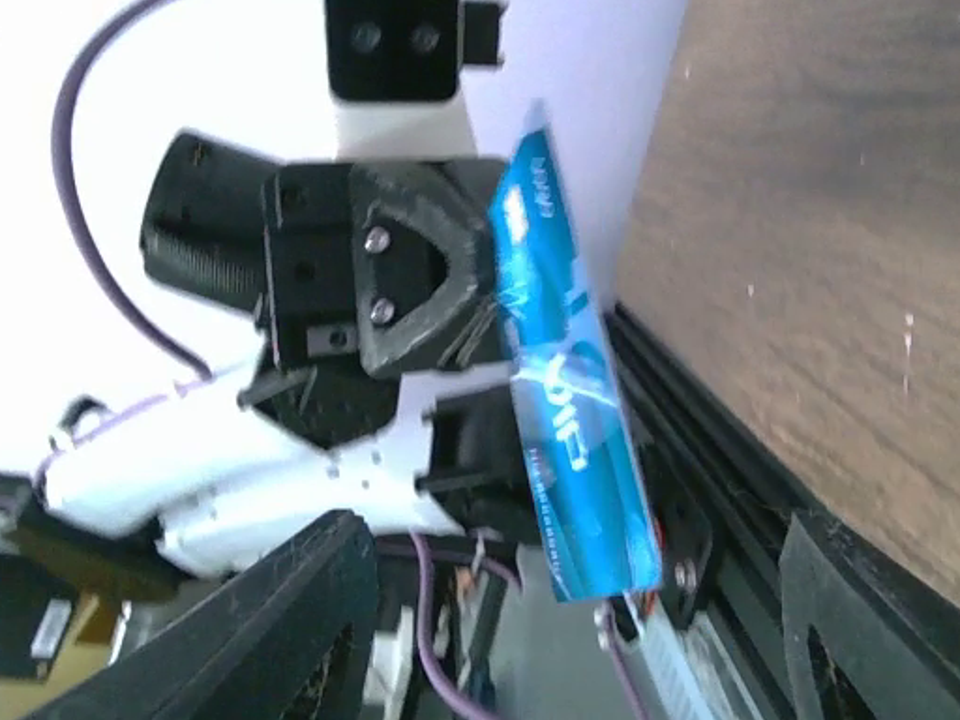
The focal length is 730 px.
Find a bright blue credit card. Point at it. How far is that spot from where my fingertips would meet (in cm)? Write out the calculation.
Where the fingertips would meet: at (580, 556), depth: about 9.5 cm
Bright blue credit card: at (582, 462), depth: about 12.8 cm
Forward = object depth - fingertip depth = 12.8 - 9.5 = 3.3 cm
Right of the fingertips: about 0.1 cm
Down from the fingertips: about -0.5 cm
Total distance = sqrt(forward^2 + right^2 + down^2) = sqrt(3.3^2 + 0.1^2 + (-0.5)^2) = 3.3 cm
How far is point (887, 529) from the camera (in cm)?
28.6
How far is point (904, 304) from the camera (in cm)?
30.2
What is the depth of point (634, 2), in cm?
71.1
